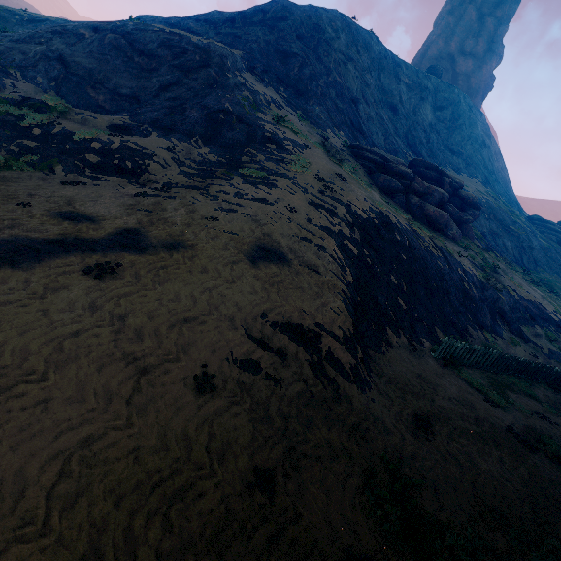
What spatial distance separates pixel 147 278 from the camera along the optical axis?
720 cm

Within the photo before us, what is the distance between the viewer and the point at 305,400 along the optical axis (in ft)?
21.5

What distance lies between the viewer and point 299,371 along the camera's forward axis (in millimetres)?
7018

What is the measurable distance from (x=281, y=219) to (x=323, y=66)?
96.8 feet

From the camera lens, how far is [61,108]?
16719 millimetres

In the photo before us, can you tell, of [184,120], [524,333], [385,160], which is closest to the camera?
[184,120]

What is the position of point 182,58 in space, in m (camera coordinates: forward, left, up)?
(21.95, 6.88, 15.63)

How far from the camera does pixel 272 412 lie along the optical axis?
5.90 m

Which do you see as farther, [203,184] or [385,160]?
[385,160]

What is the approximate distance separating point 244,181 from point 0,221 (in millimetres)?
8904

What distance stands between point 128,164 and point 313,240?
29.8ft

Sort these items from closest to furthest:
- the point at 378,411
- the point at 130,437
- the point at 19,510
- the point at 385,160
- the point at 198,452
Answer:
the point at 19,510, the point at 130,437, the point at 198,452, the point at 378,411, the point at 385,160

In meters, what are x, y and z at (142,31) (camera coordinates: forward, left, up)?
(23.08, 10.27, 18.46)

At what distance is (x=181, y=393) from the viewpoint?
5261mm

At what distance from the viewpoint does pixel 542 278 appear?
124ft

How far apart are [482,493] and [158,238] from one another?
994cm

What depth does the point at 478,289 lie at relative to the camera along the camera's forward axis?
20.4 meters

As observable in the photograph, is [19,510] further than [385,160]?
No

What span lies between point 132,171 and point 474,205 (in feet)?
96.4

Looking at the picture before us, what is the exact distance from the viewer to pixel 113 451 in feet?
13.4

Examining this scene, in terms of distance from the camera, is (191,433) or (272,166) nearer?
(191,433)

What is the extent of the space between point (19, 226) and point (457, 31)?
294 ft

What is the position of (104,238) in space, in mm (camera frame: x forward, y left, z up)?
(8302, 4740, 1134)
